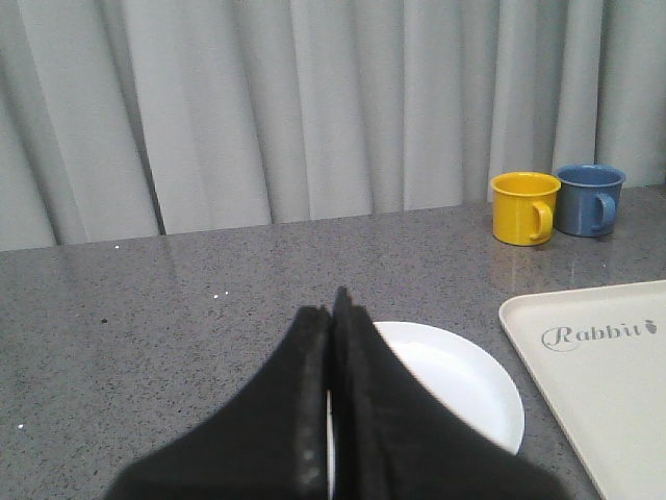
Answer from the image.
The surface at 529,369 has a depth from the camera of 40.6 cm.
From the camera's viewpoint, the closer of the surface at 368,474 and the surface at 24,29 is the surface at 368,474.
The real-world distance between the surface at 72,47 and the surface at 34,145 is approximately 15.1 cm.
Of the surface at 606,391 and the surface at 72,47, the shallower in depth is the surface at 606,391.
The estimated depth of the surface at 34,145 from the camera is 69.5 cm.
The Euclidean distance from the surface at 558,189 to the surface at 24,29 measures 67.2 cm.
